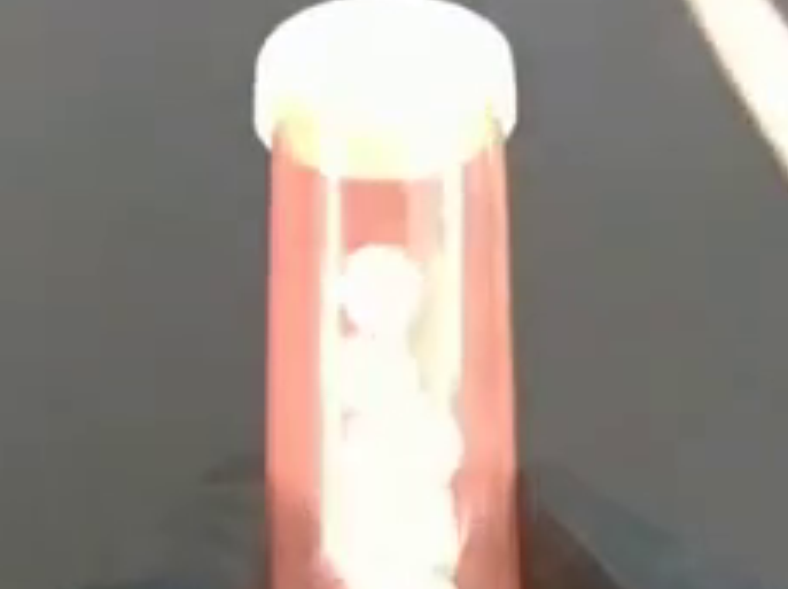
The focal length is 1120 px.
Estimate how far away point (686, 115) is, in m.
0.18
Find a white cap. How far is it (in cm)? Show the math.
Pixel: (383, 63)
Opposite edges: (256, 80), (514, 80)
Size in the image = 514 - 256 = 258 px
True size ≈ 2.5 cm
Distance = focal length * true size / size in the image = 1120 * 2.5 / 258 = 10.9 cm
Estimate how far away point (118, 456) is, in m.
0.14
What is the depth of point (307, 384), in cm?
9.9
